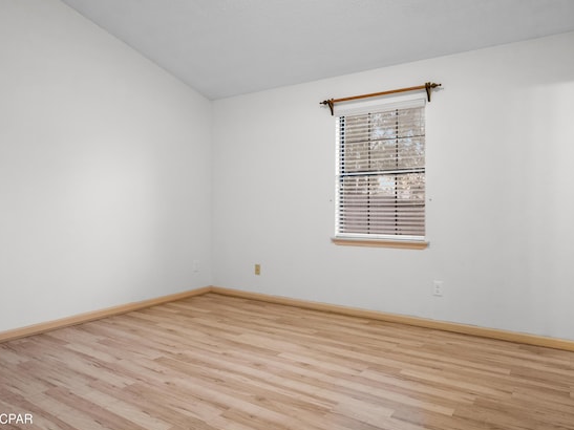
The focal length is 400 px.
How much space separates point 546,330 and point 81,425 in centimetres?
299

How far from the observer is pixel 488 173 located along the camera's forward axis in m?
3.08

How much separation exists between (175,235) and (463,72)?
324 cm

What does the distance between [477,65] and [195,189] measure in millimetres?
3126

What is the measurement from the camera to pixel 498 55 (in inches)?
120

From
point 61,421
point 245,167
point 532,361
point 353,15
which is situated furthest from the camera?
point 245,167

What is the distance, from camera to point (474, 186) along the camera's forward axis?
124 inches

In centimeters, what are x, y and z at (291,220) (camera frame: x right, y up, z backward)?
(5, -6, -418)

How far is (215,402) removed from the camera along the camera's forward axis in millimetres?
2016

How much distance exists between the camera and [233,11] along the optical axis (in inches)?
126

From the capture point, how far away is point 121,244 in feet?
12.8

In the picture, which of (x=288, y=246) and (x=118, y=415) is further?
(x=288, y=246)

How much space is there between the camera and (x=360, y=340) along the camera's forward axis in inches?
119

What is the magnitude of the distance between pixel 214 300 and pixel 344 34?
2.97 m

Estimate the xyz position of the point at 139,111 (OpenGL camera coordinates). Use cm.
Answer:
(-150, 105, -406)

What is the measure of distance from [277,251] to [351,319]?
110cm

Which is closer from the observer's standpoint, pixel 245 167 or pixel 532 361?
pixel 532 361

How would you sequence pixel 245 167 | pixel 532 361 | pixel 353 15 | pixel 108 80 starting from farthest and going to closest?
pixel 245 167
pixel 108 80
pixel 353 15
pixel 532 361

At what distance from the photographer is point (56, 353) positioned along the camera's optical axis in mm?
2725

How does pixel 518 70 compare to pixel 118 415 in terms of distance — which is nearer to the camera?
pixel 118 415

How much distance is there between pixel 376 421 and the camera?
1.82 meters

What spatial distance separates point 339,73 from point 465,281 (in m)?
2.19

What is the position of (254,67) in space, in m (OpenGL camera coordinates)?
(-0.32, 1.47, -3.98)
